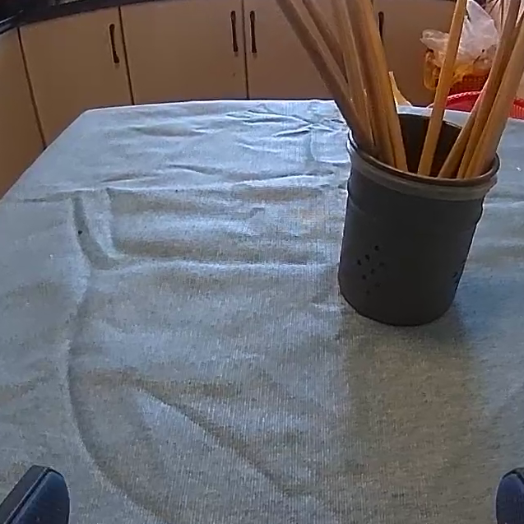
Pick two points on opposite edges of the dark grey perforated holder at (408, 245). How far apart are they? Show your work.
Physical span: about 7.1 cm
Opposite edges: (343, 230), (470, 244)
Apparent span = sqrt((470 - 343)^2 + (244 - 230)^2) = 128 px
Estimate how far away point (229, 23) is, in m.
1.270
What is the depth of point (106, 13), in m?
1.230
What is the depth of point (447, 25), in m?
1.235
